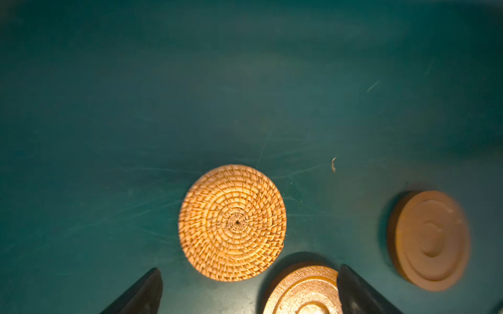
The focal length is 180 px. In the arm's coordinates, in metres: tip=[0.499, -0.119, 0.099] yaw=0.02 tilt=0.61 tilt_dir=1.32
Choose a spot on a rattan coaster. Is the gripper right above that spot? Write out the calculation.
Rattan coaster: at (233, 214)
Where the gripper would land: (235, 228)
Gap right in the image ≈ -0.002 m
Gap up in the image ≈ 0.013 m
Image right, in the arm's axes = (cos(yaw), sin(yaw)) = (cos(0.02), sin(0.02)) = (1.000, 0.020)
Image up, in the arm's axes = (-sin(yaw), cos(yaw)) = (-0.020, 1.000)
Move = gap right · image right + gap up · image up = -0.002 · (1.000, 0.020) + 0.013 · (-0.020, 1.000) = (-0.002, 0.013) m
Goal = tip + move = (0.499, -0.119) + (-0.002, 0.013) = (0.497, -0.106) m
Length of the move = √((-0.002)² + 0.013²) = 0.013 m
Lined up (within 0.02 m)? 0.013 < 0.02, so yes
